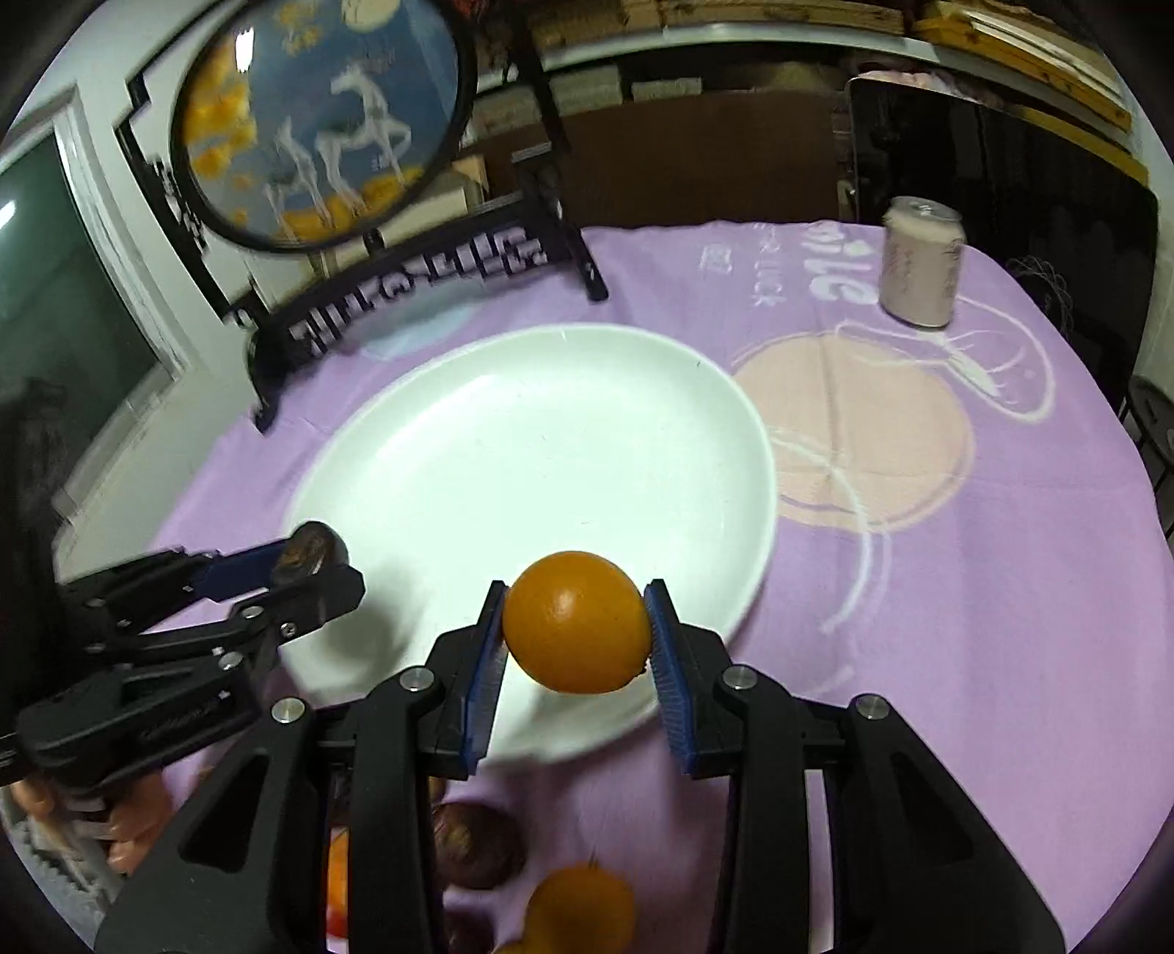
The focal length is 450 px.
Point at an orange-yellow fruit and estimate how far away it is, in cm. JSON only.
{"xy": [577, 627], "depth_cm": 9.9}
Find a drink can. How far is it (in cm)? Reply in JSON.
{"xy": [923, 233], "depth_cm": 20.2}
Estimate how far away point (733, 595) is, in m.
0.143
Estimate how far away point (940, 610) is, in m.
0.137
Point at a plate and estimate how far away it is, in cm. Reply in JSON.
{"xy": [613, 442], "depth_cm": 24.0}
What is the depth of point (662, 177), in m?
0.840
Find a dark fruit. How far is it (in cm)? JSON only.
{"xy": [478, 839], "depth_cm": 11.6}
